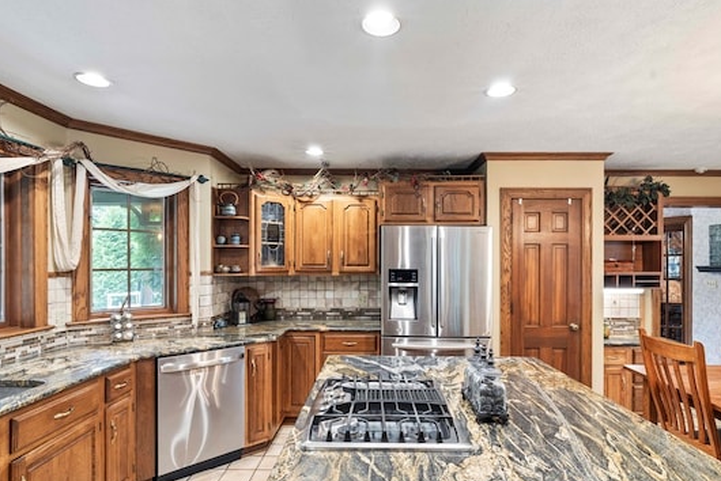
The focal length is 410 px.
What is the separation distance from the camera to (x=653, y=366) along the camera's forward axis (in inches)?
84.7

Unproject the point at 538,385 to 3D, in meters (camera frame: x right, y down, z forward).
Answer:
(0.82, 0.67, 1.86)

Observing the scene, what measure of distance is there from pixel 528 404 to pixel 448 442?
1.79 ft

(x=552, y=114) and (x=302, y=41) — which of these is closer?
(x=302, y=41)

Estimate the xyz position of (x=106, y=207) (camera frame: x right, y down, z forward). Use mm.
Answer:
(-1906, -250, 3110)

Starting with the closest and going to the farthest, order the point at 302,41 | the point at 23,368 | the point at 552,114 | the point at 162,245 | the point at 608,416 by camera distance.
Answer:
the point at 608,416 → the point at 302,41 → the point at 23,368 → the point at 552,114 → the point at 162,245

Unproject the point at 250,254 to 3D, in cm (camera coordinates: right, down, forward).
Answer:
(-100, 13, 375)

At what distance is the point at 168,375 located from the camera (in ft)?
8.90

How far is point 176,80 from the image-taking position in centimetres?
219

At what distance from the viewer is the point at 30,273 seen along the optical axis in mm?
2539

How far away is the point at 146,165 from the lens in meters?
3.25

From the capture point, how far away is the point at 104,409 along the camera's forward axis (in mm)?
2308

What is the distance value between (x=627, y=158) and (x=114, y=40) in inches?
157

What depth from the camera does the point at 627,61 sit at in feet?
6.20

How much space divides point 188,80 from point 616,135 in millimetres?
2953

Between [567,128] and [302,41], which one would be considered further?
[567,128]

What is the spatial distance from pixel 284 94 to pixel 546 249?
8.43 feet

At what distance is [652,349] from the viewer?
209 cm

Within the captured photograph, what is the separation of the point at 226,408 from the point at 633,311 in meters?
4.04

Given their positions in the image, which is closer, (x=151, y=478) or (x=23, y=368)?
(x=23, y=368)

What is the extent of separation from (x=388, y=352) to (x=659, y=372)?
1.94m

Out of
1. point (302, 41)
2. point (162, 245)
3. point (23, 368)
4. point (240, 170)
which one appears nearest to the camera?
point (302, 41)

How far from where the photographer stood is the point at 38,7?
156 centimetres
